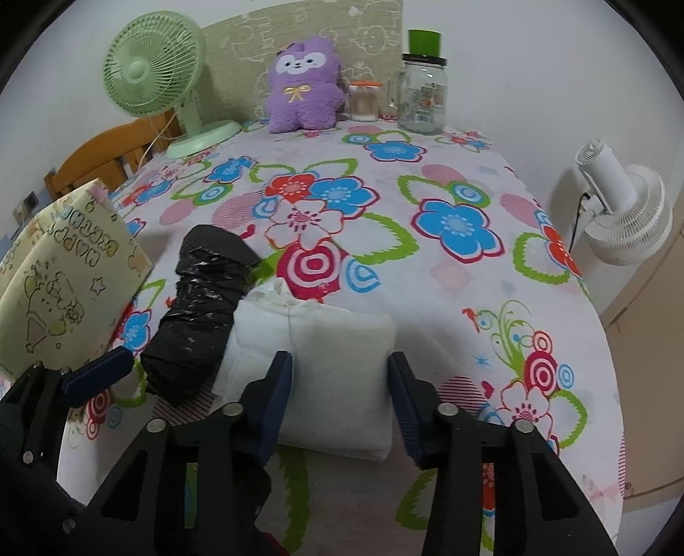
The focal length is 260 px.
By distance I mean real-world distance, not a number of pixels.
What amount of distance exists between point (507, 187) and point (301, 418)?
319 mm

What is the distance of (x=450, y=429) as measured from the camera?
6.7cm

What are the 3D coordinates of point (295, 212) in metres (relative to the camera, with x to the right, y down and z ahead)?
(-0.039, -0.070, 0.220)

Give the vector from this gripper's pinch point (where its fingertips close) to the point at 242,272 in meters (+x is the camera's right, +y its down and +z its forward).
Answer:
(-0.060, -0.049, 0.023)

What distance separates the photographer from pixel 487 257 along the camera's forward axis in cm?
17.7

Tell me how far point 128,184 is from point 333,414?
21.82 inches

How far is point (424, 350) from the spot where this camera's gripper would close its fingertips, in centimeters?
4.5

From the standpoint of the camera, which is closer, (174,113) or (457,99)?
(457,99)

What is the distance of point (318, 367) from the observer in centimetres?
11.4

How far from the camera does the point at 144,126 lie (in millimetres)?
452

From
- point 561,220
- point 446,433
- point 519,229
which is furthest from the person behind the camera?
point 561,220

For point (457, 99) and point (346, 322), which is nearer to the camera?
point (346, 322)

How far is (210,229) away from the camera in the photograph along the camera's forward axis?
15.2 centimetres

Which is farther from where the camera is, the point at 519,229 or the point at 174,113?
the point at 174,113

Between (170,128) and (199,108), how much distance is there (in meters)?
0.094

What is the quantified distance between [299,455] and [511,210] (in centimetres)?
27.7

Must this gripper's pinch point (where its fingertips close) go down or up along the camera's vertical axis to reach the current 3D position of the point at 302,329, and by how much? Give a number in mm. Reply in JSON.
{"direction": "up", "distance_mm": 19}

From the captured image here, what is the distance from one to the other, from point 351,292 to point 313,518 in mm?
128

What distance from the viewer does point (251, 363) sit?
4.95 inches

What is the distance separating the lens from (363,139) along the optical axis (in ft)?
1.119

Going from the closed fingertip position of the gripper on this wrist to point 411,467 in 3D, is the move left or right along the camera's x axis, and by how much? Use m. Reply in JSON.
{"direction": "right", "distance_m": 0.031}

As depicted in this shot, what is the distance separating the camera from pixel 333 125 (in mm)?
386

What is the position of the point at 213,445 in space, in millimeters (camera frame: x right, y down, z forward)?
(-35, 42, 58)

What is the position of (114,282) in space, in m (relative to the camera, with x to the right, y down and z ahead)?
(-0.171, -0.008, 0.146)

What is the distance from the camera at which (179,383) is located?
0.359ft

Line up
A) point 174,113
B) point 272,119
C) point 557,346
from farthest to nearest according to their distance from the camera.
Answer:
point 174,113, point 272,119, point 557,346

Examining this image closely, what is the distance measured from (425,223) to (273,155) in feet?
0.788
